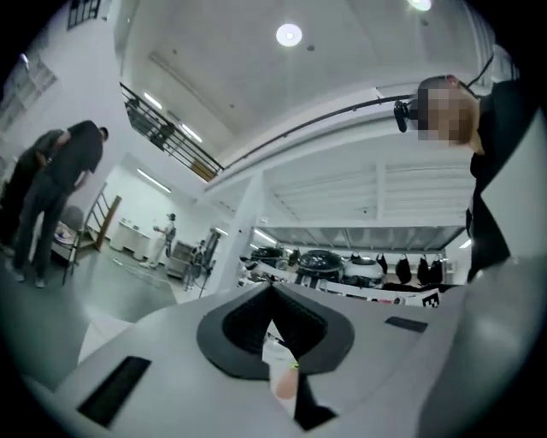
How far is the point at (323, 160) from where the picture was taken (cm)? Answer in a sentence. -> The point at (323, 160) is at a depth of 133.8cm.
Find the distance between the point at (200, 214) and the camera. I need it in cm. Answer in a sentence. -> Looking through the camera, the point at (200, 214) is about 449.8cm away.
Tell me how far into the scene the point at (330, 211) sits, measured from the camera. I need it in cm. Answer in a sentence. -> In this image, the depth of the point at (330, 211) is roughly 249.8cm.
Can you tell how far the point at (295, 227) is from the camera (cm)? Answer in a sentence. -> From the viewpoint of this photo, the point at (295, 227) is 111.2cm away.
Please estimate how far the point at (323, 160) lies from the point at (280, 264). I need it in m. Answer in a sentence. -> distance from the point at (323, 160) to the point at (280, 264) is roughly 1.243m
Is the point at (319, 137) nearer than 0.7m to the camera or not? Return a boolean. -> false
